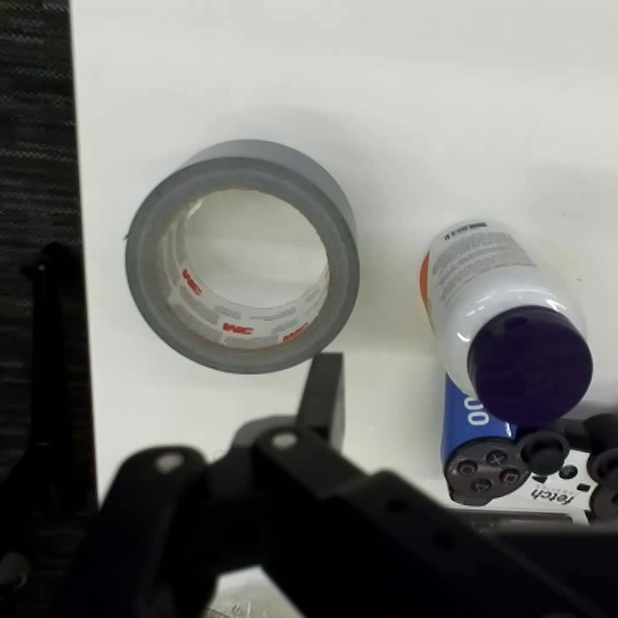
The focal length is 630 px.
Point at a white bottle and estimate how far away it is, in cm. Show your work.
Position in the image: (506, 323)
Opposite edges: (439, 354), (565, 291)
Size in pixels = √((565 - 439)² + (354 - 291)²) = 141 px
Physical size ≈ 5.7 cm
Depth = focal length × physical size / size in pixels = 630 × 5.7 / 141 = 25.5 cm
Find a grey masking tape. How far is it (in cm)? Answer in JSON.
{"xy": [239, 337], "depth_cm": 30.7}
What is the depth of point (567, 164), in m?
0.32
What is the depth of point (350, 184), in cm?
31.9
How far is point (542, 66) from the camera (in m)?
0.31
